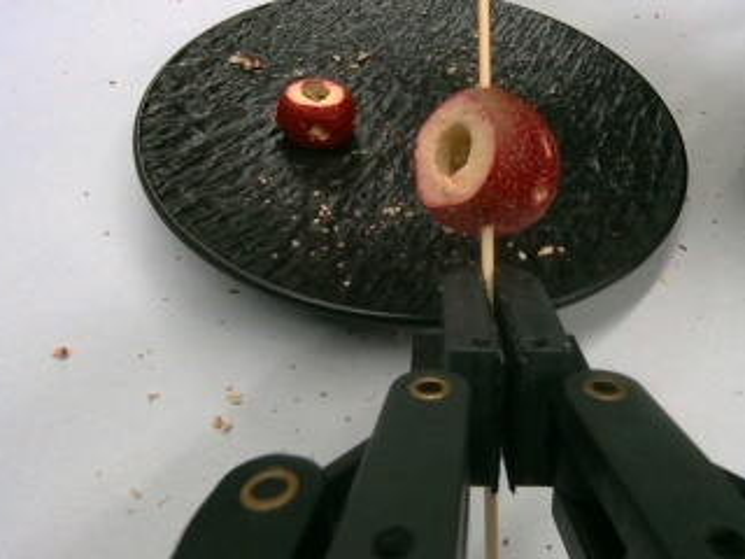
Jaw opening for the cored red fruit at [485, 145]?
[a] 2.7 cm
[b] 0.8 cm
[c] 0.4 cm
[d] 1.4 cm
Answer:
a
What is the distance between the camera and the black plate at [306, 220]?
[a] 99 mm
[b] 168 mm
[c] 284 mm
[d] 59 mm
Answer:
b
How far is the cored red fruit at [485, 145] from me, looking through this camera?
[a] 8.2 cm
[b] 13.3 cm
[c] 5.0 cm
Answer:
a
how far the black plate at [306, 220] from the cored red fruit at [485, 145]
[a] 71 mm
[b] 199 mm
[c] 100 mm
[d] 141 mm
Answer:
c
